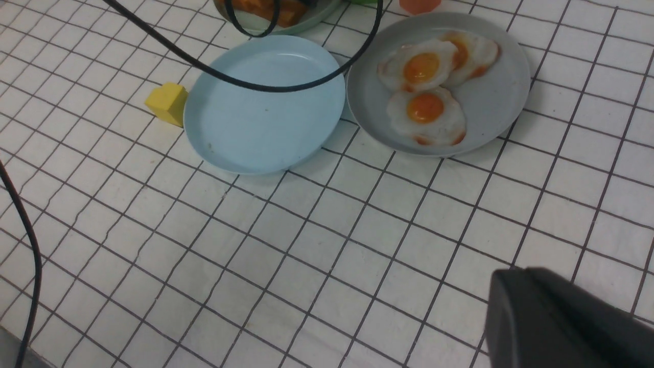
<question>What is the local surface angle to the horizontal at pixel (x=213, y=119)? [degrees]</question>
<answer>4°</answer>
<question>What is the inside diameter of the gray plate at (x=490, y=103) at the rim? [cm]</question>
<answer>16.8 cm</answer>
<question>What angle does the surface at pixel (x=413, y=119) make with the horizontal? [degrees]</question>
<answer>10°</answer>
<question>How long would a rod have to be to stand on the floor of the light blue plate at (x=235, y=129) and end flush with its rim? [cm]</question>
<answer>1.6 cm</answer>
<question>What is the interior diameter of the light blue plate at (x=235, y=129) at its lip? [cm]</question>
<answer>17.1 cm</answer>
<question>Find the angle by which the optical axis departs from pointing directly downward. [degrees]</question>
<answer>29°</answer>
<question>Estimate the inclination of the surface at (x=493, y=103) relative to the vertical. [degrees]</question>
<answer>89°</answer>
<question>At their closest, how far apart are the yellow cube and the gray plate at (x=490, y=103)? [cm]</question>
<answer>18.8 cm</answer>
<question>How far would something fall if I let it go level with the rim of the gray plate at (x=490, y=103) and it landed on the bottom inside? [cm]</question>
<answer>1.5 cm</answer>
